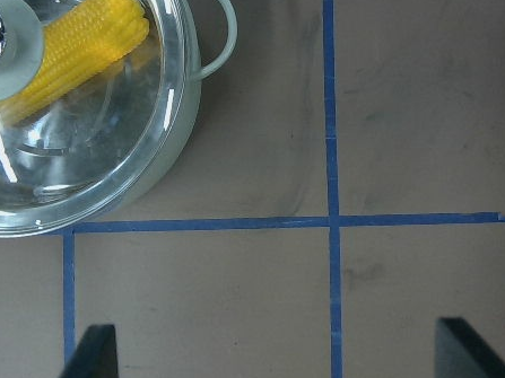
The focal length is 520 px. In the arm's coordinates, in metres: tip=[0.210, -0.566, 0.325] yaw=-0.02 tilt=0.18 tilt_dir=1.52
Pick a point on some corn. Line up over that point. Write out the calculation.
Corn: pixel (106, 26)
Where the gripper would land: (246, 230)
Offset right in the image ≈ -0.103 m
Offset up in the image ≈ 0.161 m
Image right, in the arm's axes = (cos(yaw), sin(yaw)) = (cos(-0.02), sin(-0.02)) = (1.000, -0.020)
Image up, in the arm's axes = (-sin(yaw), cos(yaw)) = (0.020, 1.000)
Move = offset right × image right + offset up × image up = -0.103 × (1.000, -0.020) + 0.161 × (0.020, 1.000) = (-0.100, 0.163) m
Goal = tip + move = (0.210, -0.566) + (-0.100, 0.163) = (0.110, -0.403) m
Length of the move = √((-0.100)² + 0.163²) = 0.191 m
Lined up before moving (within 0.02 m)? 0.191 ≥ 0.02, so no
